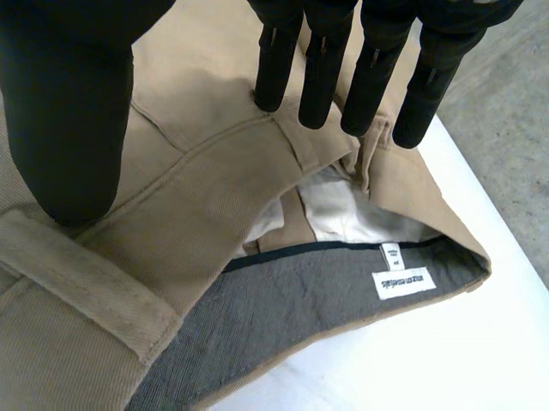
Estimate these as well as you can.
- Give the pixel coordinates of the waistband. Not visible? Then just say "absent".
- (214, 163)
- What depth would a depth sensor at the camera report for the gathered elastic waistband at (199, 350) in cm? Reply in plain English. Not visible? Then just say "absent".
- absent
